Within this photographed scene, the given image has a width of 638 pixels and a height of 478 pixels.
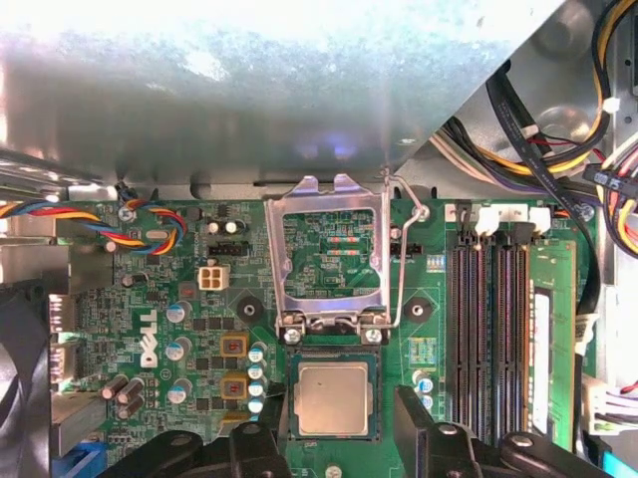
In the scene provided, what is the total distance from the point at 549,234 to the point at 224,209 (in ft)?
0.48

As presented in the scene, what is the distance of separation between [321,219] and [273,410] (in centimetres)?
8.5

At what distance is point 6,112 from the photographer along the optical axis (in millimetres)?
84

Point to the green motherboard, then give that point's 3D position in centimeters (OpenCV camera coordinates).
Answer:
(151, 340), at (-7.8, 4.4, 18.1)

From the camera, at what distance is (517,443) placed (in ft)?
0.33

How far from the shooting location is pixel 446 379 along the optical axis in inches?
6.98

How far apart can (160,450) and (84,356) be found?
0.360 feet

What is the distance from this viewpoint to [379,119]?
0.295ft

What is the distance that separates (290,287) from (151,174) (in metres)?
0.08

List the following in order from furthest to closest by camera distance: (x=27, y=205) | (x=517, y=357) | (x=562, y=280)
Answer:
(x=517, y=357), (x=562, y=280), (x=27, y=205)

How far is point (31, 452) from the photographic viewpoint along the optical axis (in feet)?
0.42

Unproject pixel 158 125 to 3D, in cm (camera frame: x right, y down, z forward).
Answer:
(-3.9, -2.9, 9.5)

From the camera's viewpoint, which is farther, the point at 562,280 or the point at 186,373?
the point at 186,373

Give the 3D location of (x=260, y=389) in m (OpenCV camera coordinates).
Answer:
(-0.026, 0.064, 0.172)

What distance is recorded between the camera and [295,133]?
0.338ft

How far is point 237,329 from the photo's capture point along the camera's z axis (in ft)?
0.59

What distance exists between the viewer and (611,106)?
6.24 inches

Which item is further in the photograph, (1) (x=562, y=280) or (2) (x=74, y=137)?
(1) (x=562, y=280)
